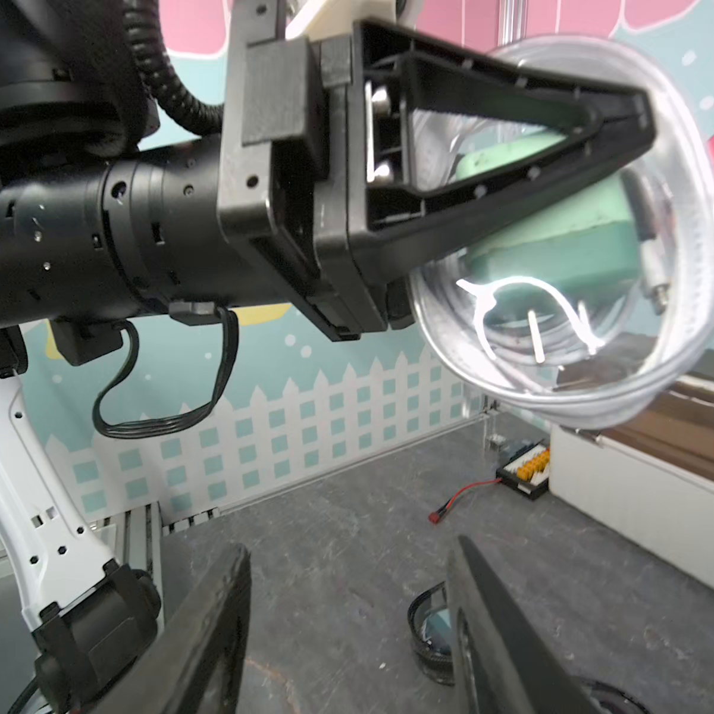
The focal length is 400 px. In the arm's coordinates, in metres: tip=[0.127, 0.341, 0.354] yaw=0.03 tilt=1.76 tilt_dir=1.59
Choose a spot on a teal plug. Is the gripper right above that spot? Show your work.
Teal plug: at (552, 248)
Spot straight below the gripper: below the image
Gap right in the image ≈ 0.059 m
Gap up in the image ≈ 0.029 m
Image right, in the arm's axes = (cos(yaw), sin(yaw)) = (cos(0.03), sin(0.03)) = (1.000, 0.030)
Image up, in the arm's axes = (-sin(yaw), cos(yaw)) = (-0.030, 1.000)
Move = gap right * image right + gap up * image up = 0.059 * (1.000, 0.030) + 0.029 * (-0.030, 1.000) = (0.058, 0.031) m
Goal = tip + move = (0.127, 0.341) + (0.058, 0.031) = (0.185, 0.372) m
Length of the move = sqrt(0.058^2 + 0.031^2) = 0.066 m
Lined up (within 0.02 m)? 0.066 >= 0.02, so no
